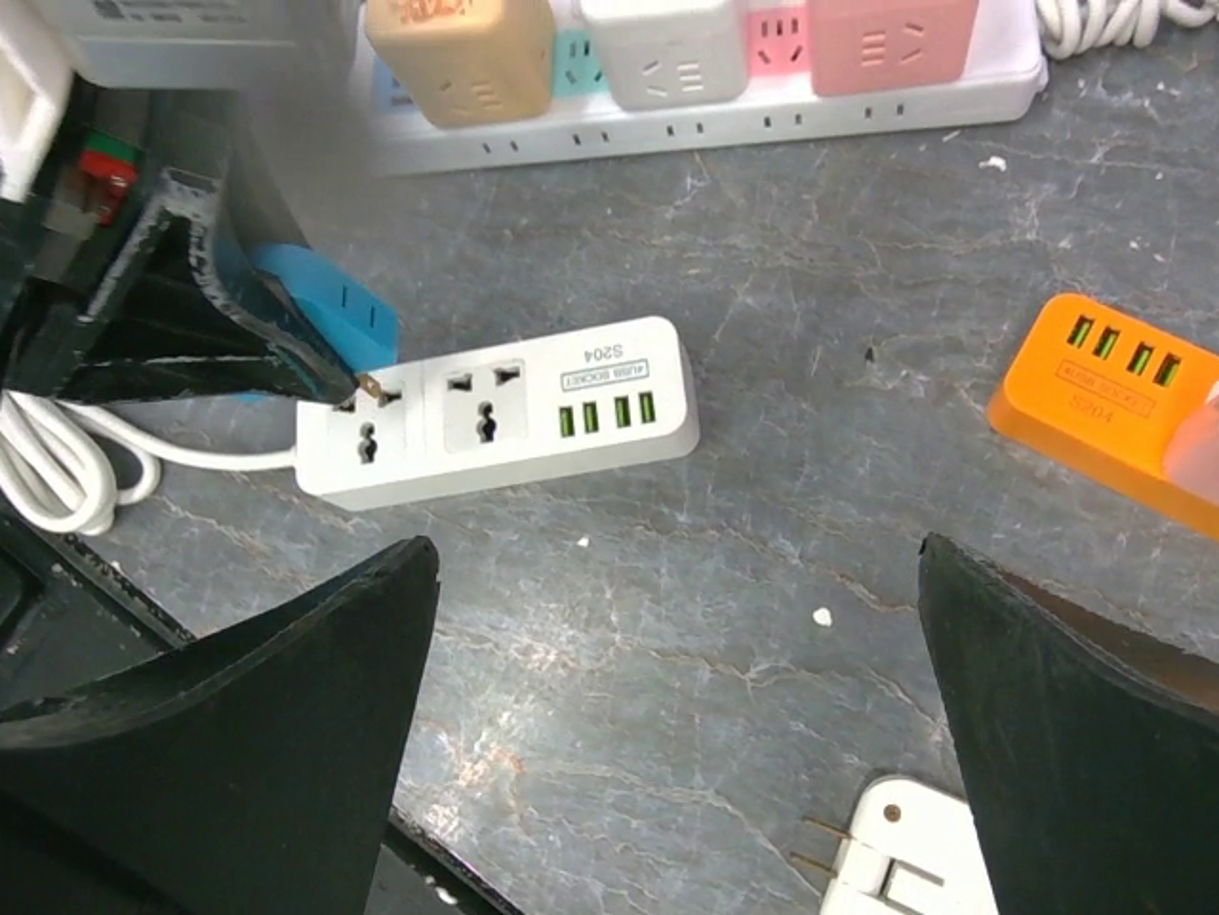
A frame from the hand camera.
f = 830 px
Input: Suppose someone mistakenly exchanged the positions of the orange power strip and the white adapter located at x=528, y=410. Would the white adapter end up on the left or right of the orange power strip from this camera's view?
A: left
B: right
Output: B
Input: Of the two sideways gaps around the orange power strip, is the gap to the left border the larger one?
A: no
B: yes
Output: B
